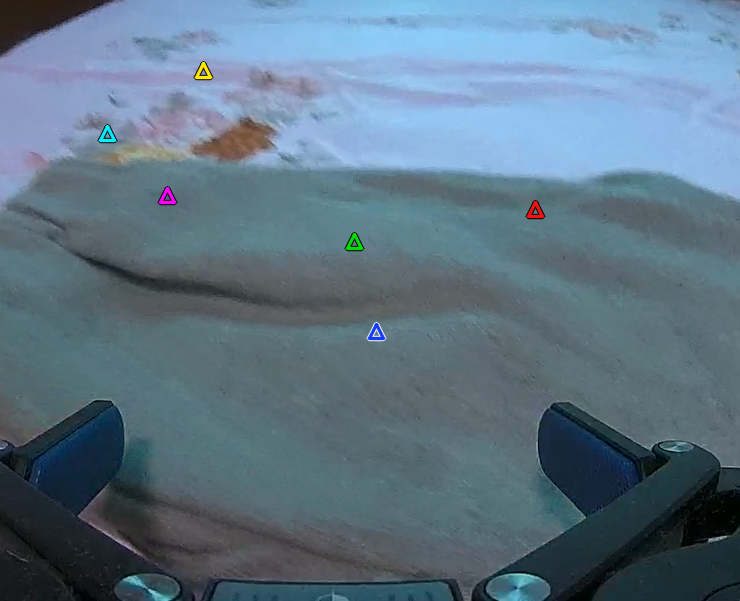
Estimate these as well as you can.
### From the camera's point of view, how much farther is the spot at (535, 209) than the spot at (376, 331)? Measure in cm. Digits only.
4.8

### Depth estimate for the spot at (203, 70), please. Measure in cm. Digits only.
53.7

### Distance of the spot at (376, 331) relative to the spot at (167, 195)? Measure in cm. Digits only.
12.0

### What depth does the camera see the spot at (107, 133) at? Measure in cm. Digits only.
42.7

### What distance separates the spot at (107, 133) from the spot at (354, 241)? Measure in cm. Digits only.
27.2

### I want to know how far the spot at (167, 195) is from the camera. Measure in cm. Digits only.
27.2

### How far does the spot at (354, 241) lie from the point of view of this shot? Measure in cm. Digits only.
25.5

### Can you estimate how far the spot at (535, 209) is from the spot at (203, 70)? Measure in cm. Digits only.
38.6

